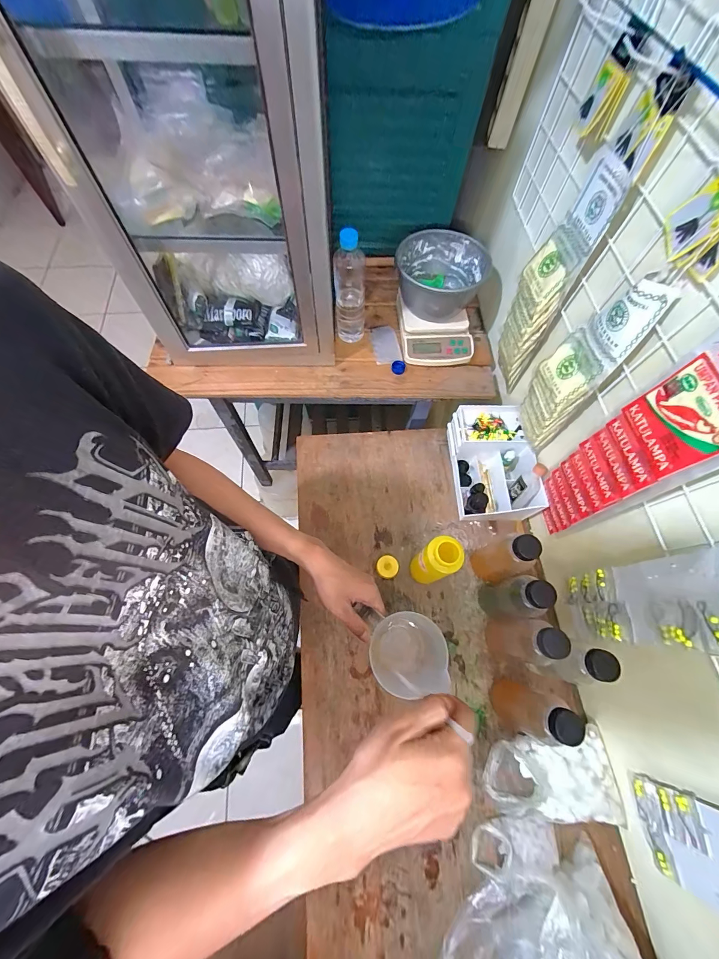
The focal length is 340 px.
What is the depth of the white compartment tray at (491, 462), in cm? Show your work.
Edge pixels: (497, 405), (497, 519)
Actual span ≈ 24.4 cm
Span in the image = 519 − 405 = 114 px
Depth = focal length × actual span ÷ span in the image = 340 × 24.4 ÷ 114 = 72.8 cm
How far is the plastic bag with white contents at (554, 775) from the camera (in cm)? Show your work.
Edge pixels: (482, 777), (615, 777)
Actual span ≈ 21.0 cm
Span in the image = 615 − 482 = 133 px
Depth = focal length × actual span ÷ span in the image = 340 × 21.0 ÷ 133 = 53.7 cm
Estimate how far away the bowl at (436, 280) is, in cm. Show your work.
Edge pixels: (395, 267), (491, 267)
Actual span ≈ 21.2 cm
Span in the image = 491 − 395 = 96 px
Depth = focal length × actual span ÷ span in the image = 340 × 21.2 ÷ 96 = 75.1 cm
